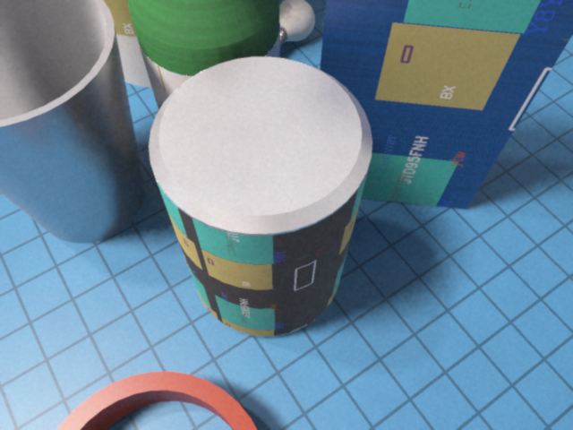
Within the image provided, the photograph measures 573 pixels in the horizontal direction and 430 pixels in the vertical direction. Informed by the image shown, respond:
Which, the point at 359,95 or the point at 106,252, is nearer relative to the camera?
the point at 359,95

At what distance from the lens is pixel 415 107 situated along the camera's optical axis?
218 millimetres

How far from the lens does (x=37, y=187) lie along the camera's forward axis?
20.9cm

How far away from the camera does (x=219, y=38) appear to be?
0.194m

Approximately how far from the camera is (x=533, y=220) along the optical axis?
0.913 ft

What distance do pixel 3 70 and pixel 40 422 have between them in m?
0.159

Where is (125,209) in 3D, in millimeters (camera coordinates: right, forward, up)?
(-82, 261, 3)

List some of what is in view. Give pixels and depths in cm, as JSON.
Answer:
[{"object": "can", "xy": [262, 187], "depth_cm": 15.6}]

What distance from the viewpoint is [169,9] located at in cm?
19.0

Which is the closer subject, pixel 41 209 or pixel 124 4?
pixel 41 209

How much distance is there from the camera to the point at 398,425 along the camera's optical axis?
0.739 ft

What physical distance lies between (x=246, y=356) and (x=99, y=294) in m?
0.080

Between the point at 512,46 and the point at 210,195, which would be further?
the point at 512,46

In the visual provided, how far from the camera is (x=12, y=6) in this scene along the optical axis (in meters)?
0.219

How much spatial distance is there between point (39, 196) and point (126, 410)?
0.325ft

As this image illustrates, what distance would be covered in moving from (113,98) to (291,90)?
0.075 m

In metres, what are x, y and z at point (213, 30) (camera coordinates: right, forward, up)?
(-0.027, 0.192, 0.069)

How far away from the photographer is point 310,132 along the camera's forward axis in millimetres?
167
